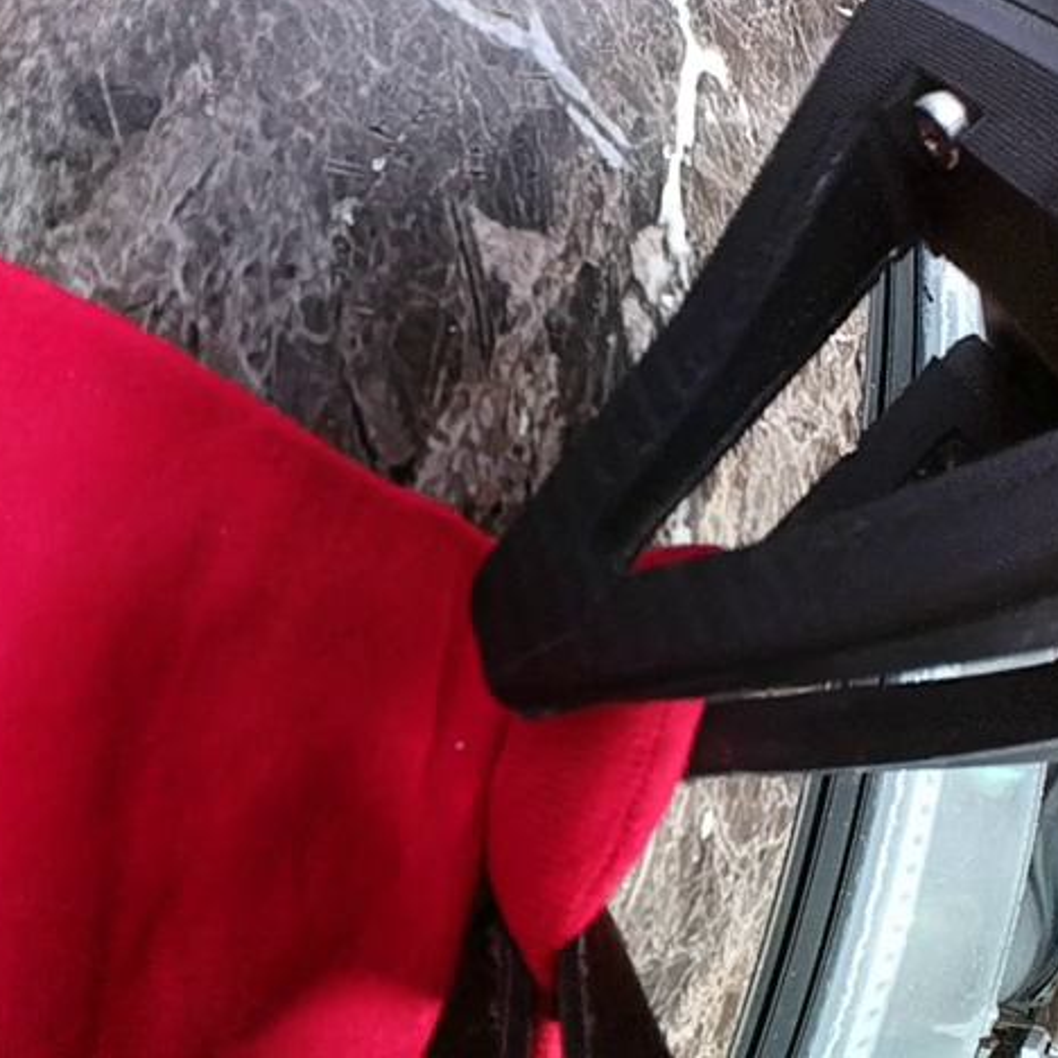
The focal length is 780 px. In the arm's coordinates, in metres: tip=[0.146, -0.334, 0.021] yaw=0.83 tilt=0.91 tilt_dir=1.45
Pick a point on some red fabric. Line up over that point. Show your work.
Red fabric: pixel (175, 769)
Going straight down, the gripper lands at: (512, 911)
Error right in the image ~ -0.043 m
Error up in the image ~ 0.027 m
Image right, in the arm's axes = (cos(yaw), sin(yaw)) = (cos(0.83), sin(0.83)) = (0.675, 0.738)
Image up, in the arm's axes = (-sin(yaw), cos(yaw)) = (-0.738, 0.675)
Move = error right * image right + error up * image up = -0.043 * (0.675, 0.738) + 0.027 * (-0.738, 0.675) = (-0.049, -0.014) m
Target = tip + move = (0.146, -0.334) + (-0.049, -0.014) = (0.097, -0.348) m
Distance to move = sqrt((-0.049)**2 + (-0.014)**2) = 0.051 m
Lined up already (within 0.02 m)? 0.051 >= 0.02, so no
